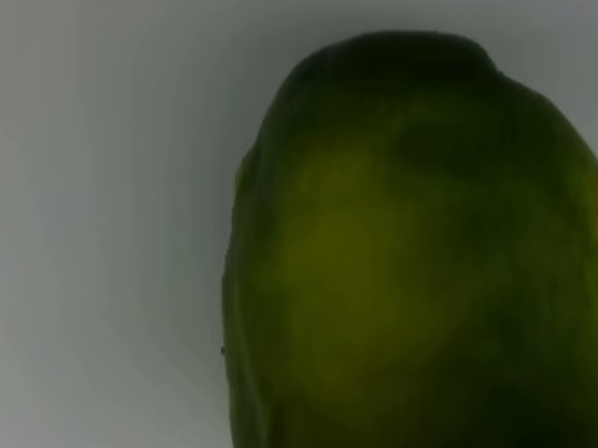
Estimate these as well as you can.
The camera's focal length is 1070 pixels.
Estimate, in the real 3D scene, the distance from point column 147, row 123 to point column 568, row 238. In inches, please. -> 3 inches
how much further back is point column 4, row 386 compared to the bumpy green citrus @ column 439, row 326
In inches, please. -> 2 inches
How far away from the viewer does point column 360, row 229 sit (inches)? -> 5 inches
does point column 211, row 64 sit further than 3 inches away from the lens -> Yes
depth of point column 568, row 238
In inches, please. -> 5 inches
